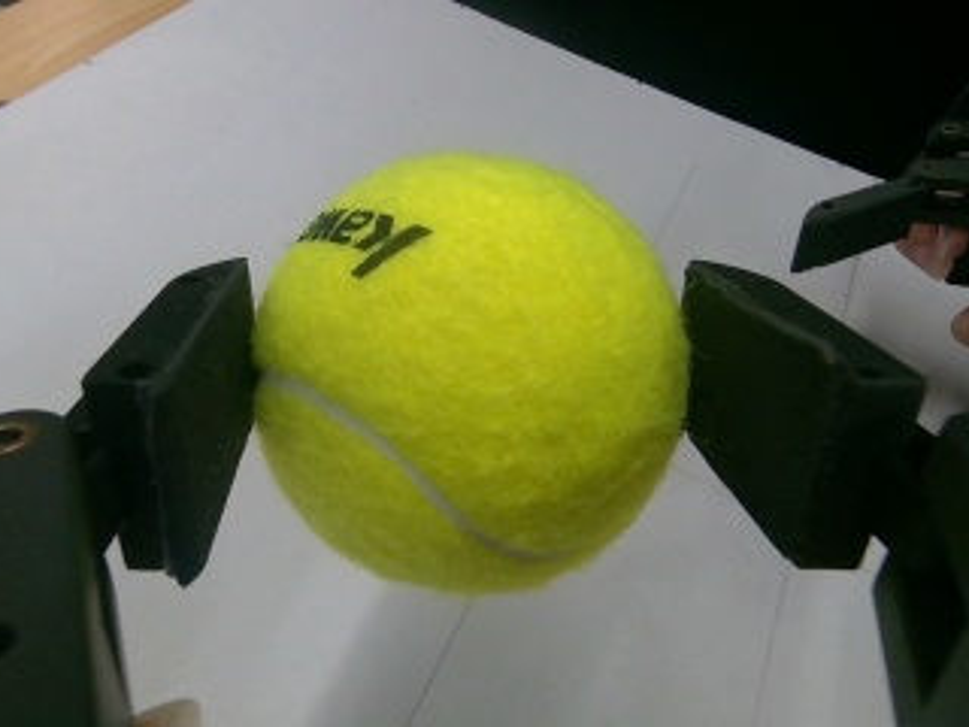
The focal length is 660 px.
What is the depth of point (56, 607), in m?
0.05
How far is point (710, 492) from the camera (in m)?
0.25
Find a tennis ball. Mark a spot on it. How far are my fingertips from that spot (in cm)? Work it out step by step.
Where the fingertips would meet: at (452, 335), depth ~ 10.8 cm
Tennis ball: at (470, 371), depth ~ 6.7 cm
Ahead = object depth - fingertip depth = 6.7 - 10.8 = -4.1 cm
Right of the fingertips ~ 0.0 cm
Down from the fingertips ~ 0.5 cm
Total distance = sqrt(ahead**2 + right**2 + down**2) = sqrt((-4.1)**2 + 0.0**2 + 0.5**2) = 4.1 cm
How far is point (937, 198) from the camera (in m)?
0.21
